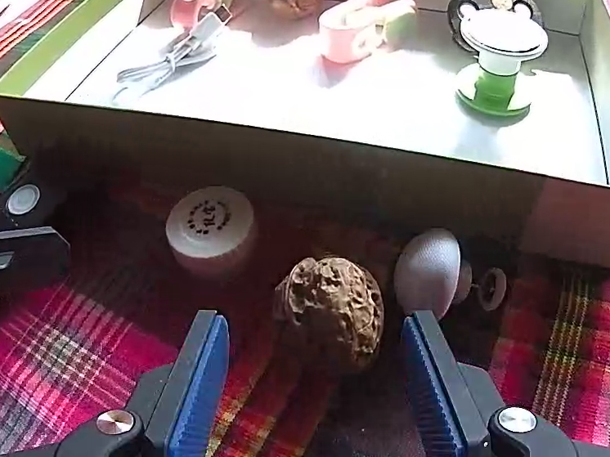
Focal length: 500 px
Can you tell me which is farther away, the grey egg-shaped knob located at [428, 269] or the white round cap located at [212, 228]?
the white round cap
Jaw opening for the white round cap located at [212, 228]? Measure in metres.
around 0.027 metres
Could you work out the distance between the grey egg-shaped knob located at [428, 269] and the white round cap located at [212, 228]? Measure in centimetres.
around 6.2 centimetres
